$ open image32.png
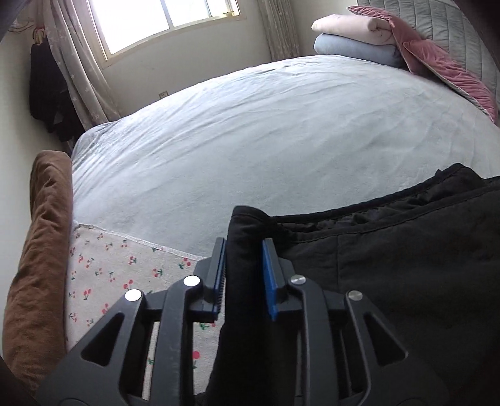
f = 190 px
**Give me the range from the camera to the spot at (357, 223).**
5.8 inches

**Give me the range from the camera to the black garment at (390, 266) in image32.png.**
4.5 inches

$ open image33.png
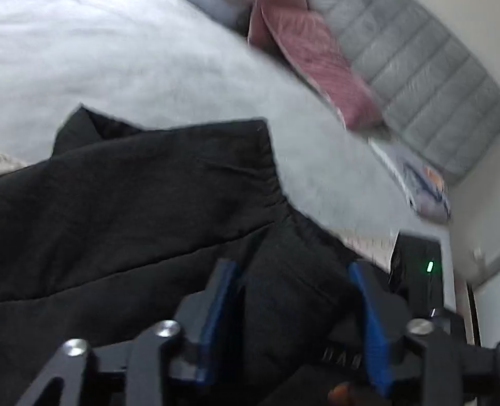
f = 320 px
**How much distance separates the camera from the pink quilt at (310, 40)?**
48.7 inches

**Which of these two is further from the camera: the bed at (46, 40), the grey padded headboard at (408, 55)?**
the grey padded headboard

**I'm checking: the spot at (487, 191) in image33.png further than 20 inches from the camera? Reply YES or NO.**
YES

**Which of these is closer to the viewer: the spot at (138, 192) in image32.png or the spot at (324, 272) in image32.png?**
the spot at (324, 272) in image32.png

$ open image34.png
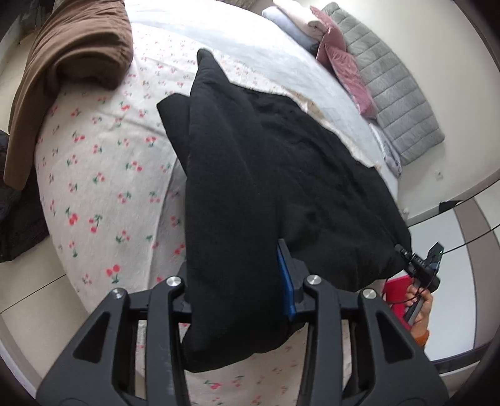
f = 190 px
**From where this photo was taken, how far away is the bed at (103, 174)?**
6.3 inches

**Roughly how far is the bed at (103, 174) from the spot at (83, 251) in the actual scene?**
3.2 inches

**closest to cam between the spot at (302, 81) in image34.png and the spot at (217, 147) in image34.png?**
the spot at (217, 147) in image34.png

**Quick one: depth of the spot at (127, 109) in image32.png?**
53.8 inches

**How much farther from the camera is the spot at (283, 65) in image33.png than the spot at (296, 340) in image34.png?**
42.9 inches

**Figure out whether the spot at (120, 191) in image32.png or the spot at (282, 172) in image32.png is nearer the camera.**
the spot at (282, 172) in image32.png

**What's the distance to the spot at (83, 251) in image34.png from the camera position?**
4.9 inches

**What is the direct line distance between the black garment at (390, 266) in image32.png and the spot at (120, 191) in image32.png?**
14.6 inches

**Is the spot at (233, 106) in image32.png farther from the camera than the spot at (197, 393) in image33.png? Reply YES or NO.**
YES

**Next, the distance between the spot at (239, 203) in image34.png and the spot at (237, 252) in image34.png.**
1.2 inches

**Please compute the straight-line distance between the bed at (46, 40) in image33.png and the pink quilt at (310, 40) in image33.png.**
42.4 inches

